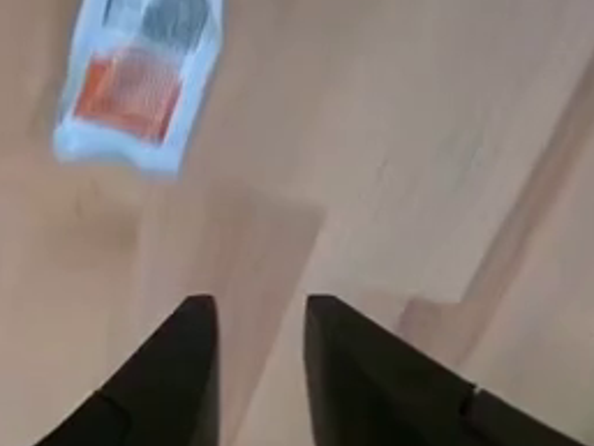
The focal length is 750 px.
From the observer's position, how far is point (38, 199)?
0.17 meters

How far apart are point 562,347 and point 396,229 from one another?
0.220 ft

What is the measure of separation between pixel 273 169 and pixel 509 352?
92 millimetres

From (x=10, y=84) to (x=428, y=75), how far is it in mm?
92

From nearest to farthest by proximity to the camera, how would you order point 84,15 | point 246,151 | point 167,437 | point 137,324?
point 167,437, point 84,15, point 246,151, point 137,324

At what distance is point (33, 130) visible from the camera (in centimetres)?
16.3

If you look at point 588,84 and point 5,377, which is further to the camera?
point 5,377

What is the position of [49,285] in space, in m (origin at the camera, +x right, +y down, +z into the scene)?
(-0.063, 0.016, 0.187)

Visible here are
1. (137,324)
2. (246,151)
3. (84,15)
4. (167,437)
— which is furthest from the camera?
(137,324)

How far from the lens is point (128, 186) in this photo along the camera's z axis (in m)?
0.17

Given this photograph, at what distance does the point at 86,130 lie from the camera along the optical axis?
162 mm

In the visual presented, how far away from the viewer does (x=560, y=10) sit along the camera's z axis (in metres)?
0.17

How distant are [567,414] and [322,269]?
3.84 inches

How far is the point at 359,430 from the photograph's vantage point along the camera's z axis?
0.08 meters

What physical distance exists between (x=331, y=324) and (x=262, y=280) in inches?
3.96

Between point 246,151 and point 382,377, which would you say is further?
point 246,151

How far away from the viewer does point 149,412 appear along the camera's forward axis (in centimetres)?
7.0

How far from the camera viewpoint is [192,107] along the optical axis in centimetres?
16.5

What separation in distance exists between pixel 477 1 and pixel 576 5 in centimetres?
2.2

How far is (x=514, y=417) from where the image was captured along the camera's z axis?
73mm

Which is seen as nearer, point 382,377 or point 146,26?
point 382,377

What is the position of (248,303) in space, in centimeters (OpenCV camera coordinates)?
(-1.3, 2.1, 19.9)

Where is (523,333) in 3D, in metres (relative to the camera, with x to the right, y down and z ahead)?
(0.062, 0.031, 0.218)
